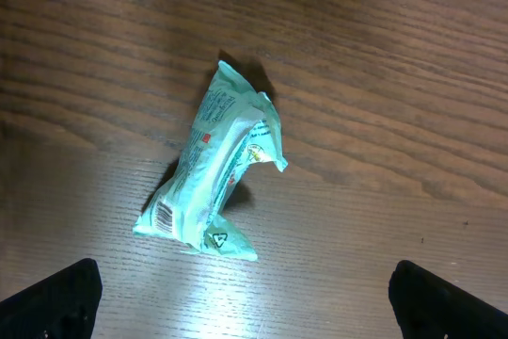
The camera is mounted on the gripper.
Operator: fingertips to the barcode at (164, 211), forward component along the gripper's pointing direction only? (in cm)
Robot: The barcode at (164, 211) is 8.1 cm ahead.
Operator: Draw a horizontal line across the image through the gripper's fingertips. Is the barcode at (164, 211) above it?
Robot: Yes.
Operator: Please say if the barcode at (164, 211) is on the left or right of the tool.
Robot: Left, no doubt.
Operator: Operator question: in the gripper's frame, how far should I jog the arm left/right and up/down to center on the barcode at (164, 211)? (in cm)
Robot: You'd move 4.6 cm left and 3.0 cm down.
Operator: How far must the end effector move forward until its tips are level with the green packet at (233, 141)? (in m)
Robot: About 0.087 m.
